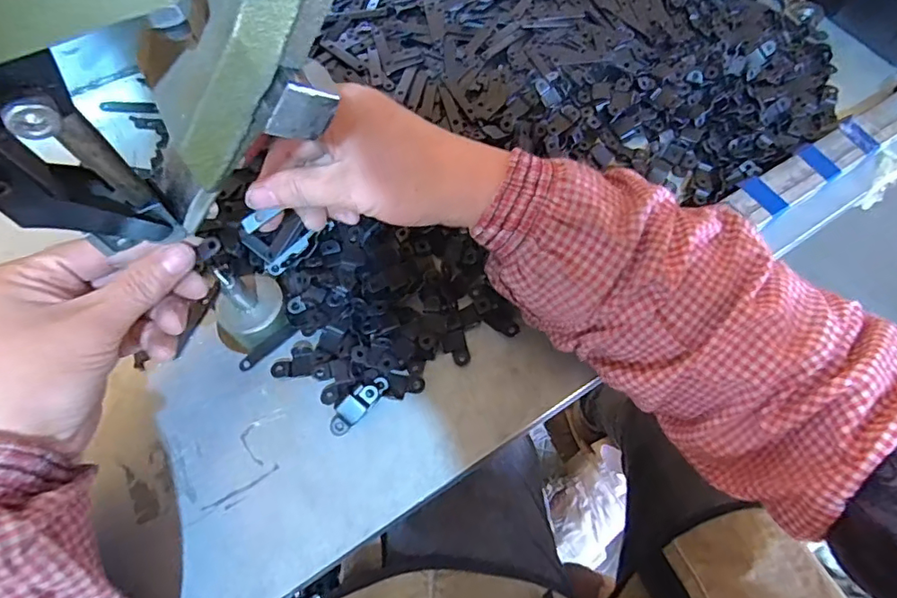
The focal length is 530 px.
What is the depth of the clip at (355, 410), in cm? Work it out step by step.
Endpoints: (385, 378), (331, 432)
Physical size ≈ 4.5 cm
Apparent size = √((385 − 331)² + (432 − 378)²) = 76 px
Distance from the camera = focal length × physical size / apparent size = 530 × 4.5 / 76 = 31.4 cm
